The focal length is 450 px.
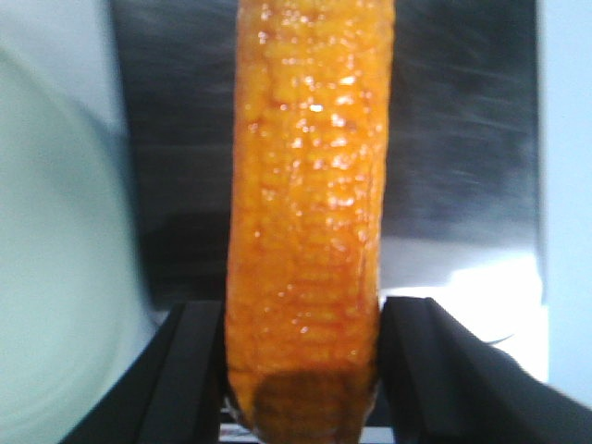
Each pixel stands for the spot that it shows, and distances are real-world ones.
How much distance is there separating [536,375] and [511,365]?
104 mm

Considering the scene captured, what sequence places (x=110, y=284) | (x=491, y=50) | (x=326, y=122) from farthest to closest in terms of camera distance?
(x=110, y=284)
(x=491, y=50)
(x=326, y=122)

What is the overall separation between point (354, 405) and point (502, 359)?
3.2 centimetres

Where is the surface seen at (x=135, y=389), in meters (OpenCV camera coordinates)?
(-0.028, 0.032, 0.082)

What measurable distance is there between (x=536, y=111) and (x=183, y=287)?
128mm

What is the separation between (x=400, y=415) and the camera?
0.091m

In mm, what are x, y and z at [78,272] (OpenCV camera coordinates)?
(-89, 25, 189)

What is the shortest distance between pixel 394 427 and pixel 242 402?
32 millimetres

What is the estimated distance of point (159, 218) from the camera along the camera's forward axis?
0.155 metres

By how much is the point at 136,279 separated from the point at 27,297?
68mm

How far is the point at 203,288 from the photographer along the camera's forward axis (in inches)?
6.18

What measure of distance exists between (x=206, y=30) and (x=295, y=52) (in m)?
0.067

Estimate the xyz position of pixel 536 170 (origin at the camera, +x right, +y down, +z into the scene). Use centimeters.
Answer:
(7.8, -1.3, 14.6)

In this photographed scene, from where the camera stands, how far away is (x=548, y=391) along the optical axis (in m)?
0.074

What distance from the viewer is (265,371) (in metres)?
0.097

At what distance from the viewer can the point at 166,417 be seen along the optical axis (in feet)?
0.251

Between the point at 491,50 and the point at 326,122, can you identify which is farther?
the point at 491,50

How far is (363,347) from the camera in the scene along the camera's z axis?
9.8cm

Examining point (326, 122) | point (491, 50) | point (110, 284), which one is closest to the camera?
point (326, 122)

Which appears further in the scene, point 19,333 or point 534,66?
point 19,333

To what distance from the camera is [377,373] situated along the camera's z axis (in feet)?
0.339

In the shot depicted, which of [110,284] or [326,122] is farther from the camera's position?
[110,284]

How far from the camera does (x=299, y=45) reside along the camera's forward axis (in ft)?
0.299
